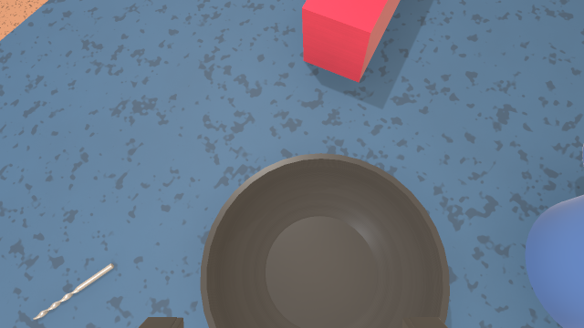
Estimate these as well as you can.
### does point (235, 127) sit closer to the lens than the bowl at (322, 251) does
A) No
B) Yes
A) No

### depth of point (455, 109)
A) 14 centimetres
B) 23 centimetres
B) 23 centimetres

### Estimate the distance between the camera and point (254, 197).
A) 19 centimetres
B) 31 centimetres
A) 19 centimetres

### Has point (36, 285) got more than 40 centimetres of space between it and the camera?
A) Yes
B) No
B) No

### How far from the camera would you say point (127, 113) is?
A) 24 centimetres
B) 13 centimetres
A) 24 centimetres

### In three-dimensional space, how far apart are point (127, 113) and the bowl at (322, 251)?
A) 8 centimetres
B) 66 centimetres
C) 16 centimetres
D) 33 centimetres
C) 16 centimetres

